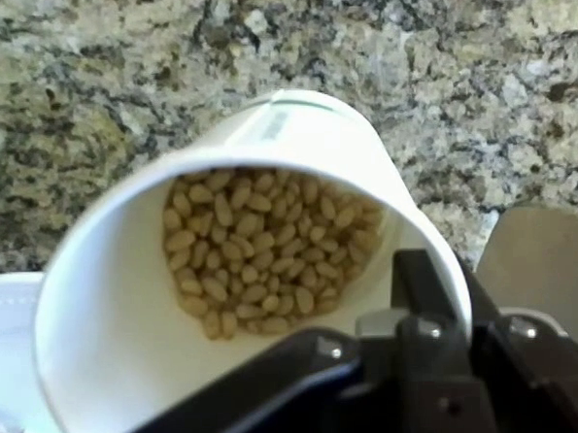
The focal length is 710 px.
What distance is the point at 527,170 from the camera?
0.924 ft

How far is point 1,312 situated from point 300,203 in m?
0.154

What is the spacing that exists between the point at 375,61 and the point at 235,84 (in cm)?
5.4

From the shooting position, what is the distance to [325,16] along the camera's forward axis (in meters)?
0.268

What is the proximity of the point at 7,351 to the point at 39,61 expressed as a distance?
0.122 meters

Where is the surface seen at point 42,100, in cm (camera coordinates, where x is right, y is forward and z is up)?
(-9.6, 28.0, 4.5)

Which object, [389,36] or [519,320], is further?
[389,36]

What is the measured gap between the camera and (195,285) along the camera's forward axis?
20.4 centimetres

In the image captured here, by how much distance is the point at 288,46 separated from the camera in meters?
0.271

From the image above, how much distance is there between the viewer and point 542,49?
10.59 inches

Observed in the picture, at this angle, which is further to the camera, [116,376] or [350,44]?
[350,44]

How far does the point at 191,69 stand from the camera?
0.274 m

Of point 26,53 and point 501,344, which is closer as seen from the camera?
point 501,344

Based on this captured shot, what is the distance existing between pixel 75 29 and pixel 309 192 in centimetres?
12.5

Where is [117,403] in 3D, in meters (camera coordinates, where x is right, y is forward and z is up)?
(-0.040, 0.168, -0.044)

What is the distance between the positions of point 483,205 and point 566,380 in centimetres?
18.8

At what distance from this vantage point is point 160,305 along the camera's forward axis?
0.197 m

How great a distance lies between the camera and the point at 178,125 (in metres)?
0.280

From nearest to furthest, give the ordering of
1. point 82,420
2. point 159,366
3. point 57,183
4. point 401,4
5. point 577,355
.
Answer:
point 577,355
point 82,420
point 159,366
point 401,4
point 57,183

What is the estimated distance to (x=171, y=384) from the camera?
18.5 cm

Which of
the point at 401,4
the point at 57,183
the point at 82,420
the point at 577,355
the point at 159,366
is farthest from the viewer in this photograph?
the point at 57,183

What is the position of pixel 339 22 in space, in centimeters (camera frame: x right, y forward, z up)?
(1.9, 26.8, 7.3)

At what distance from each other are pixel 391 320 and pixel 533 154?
164 mm
